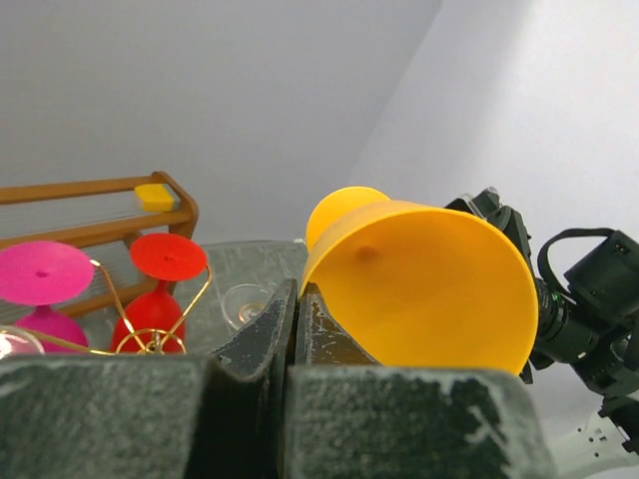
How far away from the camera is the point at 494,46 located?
83.8cm

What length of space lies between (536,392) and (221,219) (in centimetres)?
81.4

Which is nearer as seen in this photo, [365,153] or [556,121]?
[556,121]

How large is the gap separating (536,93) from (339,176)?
524 millimetres

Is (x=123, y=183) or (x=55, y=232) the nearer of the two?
(x=55, y=232)

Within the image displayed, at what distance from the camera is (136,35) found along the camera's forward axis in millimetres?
607

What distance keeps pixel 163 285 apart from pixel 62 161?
1.364 ft

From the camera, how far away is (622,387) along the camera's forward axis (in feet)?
1.16

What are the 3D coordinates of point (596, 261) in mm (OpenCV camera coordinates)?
(237, 17, 329)

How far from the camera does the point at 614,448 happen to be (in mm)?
514

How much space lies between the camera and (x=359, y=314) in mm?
203

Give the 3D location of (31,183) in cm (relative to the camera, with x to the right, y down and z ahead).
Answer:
(-48.9, -10.1, 65.8)

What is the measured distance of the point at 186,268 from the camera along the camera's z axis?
394 mm

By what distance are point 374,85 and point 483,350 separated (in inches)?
35.88

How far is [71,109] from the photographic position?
2.042 ft

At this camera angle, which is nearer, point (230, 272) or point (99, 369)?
point (99, 369)

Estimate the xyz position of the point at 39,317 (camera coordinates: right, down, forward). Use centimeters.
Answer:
(-26.3, 7.1, 36.4)

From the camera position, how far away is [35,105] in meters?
0.59

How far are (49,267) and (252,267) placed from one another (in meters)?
0.68

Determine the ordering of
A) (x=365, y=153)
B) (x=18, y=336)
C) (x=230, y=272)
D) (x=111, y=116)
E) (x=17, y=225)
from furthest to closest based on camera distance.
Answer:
(x=365, y=153)
(x=230, y=272)
(x=111, y=116)
(x=17, y=225)
(x=18, y=336)

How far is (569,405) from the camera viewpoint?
773 millimetres

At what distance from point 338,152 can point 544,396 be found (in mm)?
745

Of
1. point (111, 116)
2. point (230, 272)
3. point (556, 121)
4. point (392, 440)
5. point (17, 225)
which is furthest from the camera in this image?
point (230, 272)
